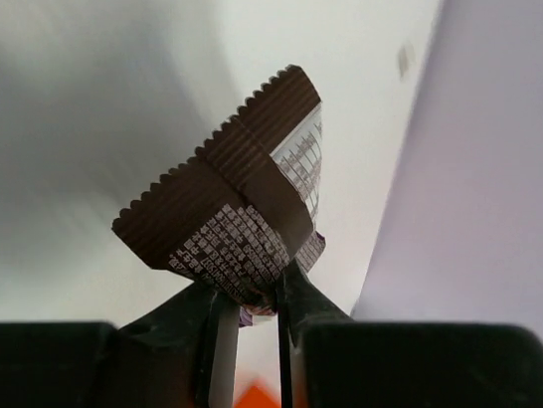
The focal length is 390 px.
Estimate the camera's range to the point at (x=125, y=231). 0.089 metres
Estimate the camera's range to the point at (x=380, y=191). 0.502 metres
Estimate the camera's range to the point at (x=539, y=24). 0.299 metres
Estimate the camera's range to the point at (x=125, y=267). 0.157 metres
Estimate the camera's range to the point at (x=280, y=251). 0.108 metres
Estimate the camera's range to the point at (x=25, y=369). 0.032 metres
